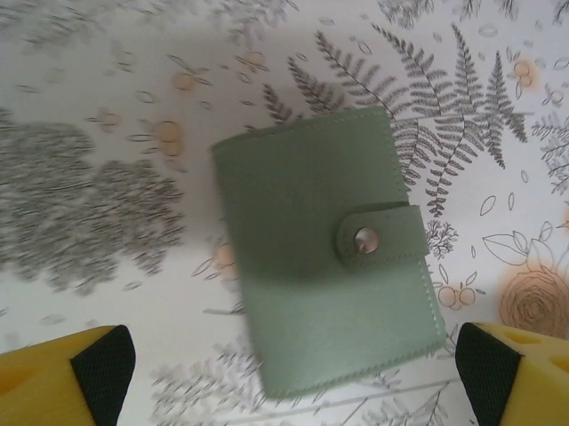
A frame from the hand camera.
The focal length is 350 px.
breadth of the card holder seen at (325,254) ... 79 millimetres
